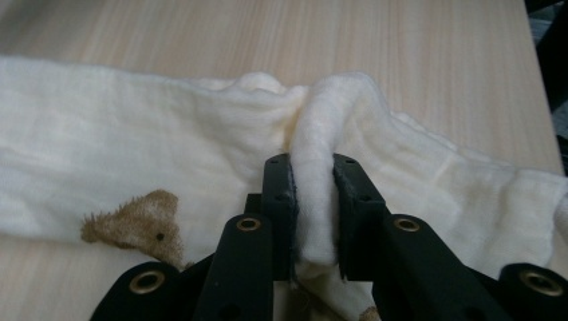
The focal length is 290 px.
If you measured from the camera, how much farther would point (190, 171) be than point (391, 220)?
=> 2.8 centimeters
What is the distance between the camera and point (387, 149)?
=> 10.8 centimeters
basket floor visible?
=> nope
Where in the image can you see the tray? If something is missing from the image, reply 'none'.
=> none
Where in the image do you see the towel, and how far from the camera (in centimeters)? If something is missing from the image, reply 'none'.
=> (315, 154), 9.3 centimeters
